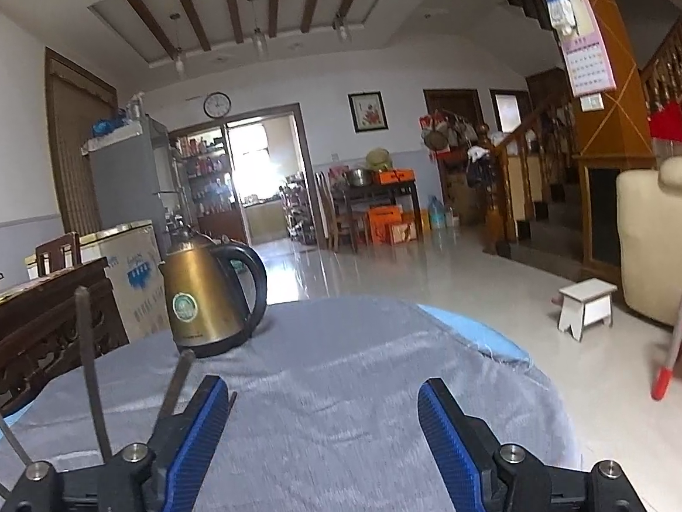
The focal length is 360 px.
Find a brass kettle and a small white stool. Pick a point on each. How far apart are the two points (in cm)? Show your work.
Brass kettle: at (211, 318), depth ≈ 62.4 cm
Small white stool: at (588, 302), depth ≈ 135.6 cm
Gap in the image plane ≈ 147.1 cm
Depth gap = 135.6 − 62.4 = 73.2 cm
Distance = √(gap in the image plane² + depth gap²) = √(147.1² + 73.2²) = 164.3 cm
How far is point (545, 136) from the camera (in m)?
2.791
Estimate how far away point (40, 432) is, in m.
0.418
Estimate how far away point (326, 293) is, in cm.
290.8
